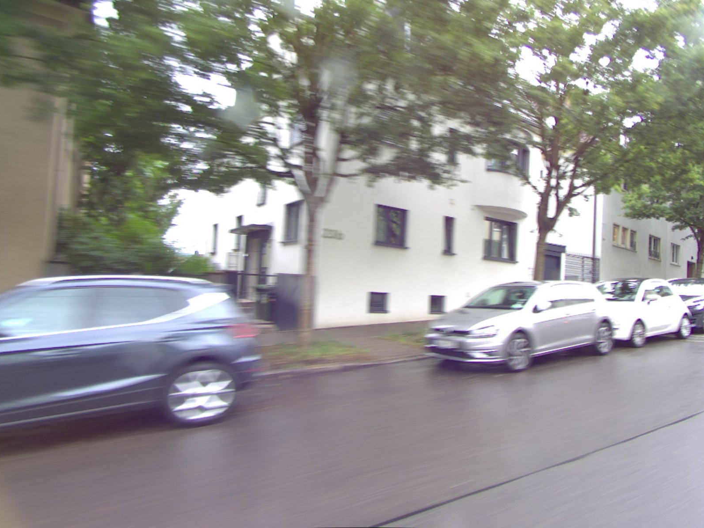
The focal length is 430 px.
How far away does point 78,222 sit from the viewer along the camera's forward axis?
35.5ft

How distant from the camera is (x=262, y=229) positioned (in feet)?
50.0

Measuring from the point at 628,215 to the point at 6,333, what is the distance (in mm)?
21870

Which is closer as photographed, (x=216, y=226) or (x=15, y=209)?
(x=15, y=209)

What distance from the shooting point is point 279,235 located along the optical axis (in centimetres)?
1444

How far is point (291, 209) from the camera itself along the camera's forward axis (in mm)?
14710

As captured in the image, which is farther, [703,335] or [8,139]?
[703,335]

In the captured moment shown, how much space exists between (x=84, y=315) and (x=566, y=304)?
24.6 ft

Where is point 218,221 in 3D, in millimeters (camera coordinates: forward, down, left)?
(20749, -1914, 6297)

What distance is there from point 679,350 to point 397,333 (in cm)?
574

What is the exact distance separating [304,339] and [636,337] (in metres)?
7.25

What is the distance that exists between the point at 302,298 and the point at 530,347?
4.23 m

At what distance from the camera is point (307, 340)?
361 inches

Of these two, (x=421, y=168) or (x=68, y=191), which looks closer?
(x=421, y=168)

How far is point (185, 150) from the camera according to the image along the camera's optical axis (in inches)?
321

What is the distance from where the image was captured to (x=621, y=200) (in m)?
18.4

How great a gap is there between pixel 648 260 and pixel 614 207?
573cm

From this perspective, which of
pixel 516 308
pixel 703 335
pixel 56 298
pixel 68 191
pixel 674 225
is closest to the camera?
pixel 56 298

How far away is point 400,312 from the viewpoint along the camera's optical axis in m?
13.6

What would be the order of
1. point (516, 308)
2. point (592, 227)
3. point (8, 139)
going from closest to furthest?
point (516, 308), point (8, 139), point (592, 227)

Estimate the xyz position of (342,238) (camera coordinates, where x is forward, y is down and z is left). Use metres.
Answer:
(12.50, -0.71, 0.25)

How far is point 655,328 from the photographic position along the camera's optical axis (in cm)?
985

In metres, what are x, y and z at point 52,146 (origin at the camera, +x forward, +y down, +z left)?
(9.58, -2.42, 6.45)
